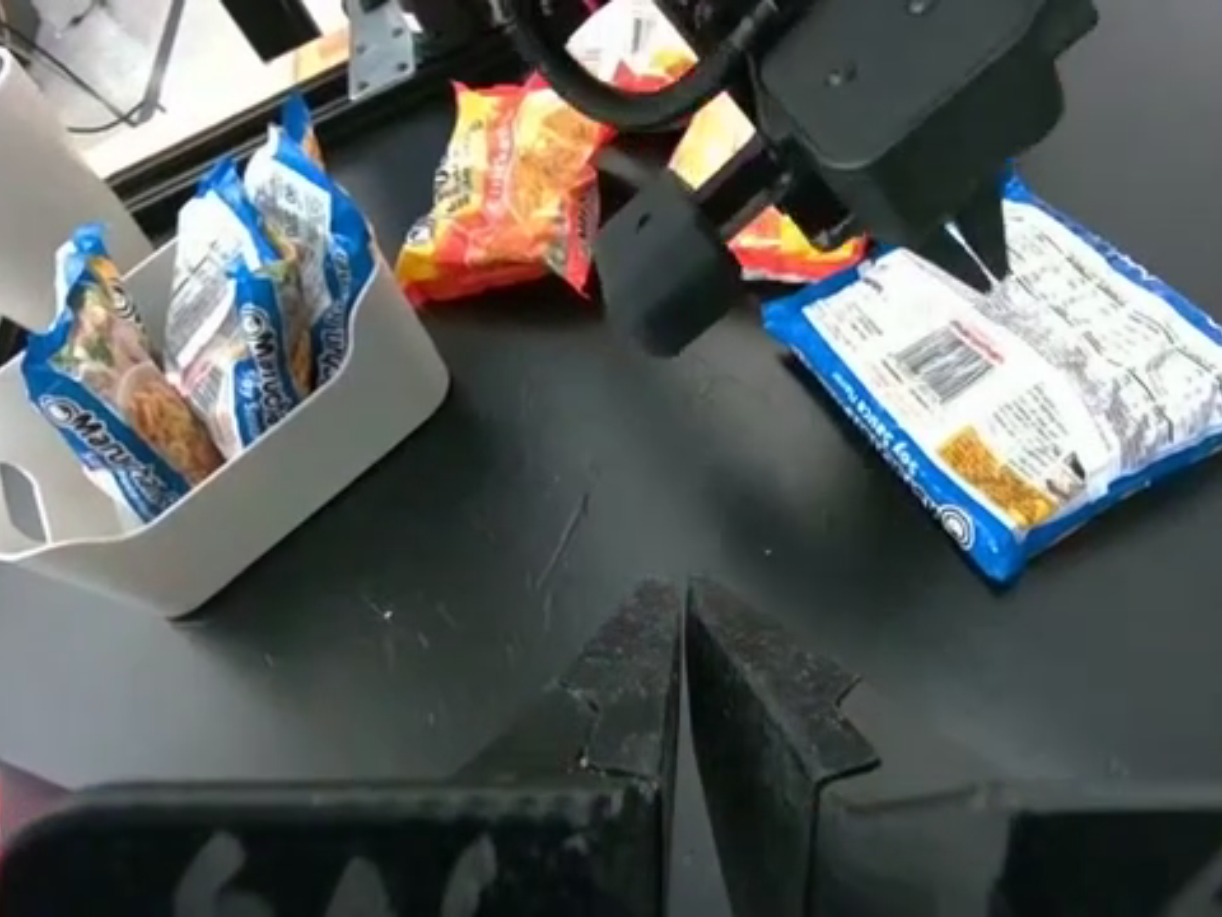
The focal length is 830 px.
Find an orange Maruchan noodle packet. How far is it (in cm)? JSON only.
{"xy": [505, 230], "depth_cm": 39.8}
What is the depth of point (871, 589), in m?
0.280
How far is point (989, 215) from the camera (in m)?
0.255
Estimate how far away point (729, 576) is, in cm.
29.9
